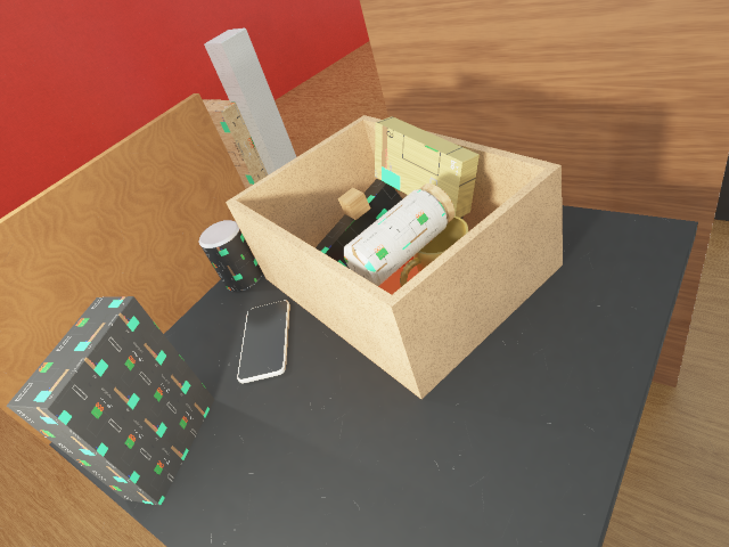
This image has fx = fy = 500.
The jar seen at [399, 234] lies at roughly 61.1 cm from the camera.
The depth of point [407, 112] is 125.8 cm.
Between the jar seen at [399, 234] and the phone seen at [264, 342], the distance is 30.1 cm.
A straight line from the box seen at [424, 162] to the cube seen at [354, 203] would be 13.0 cm long.
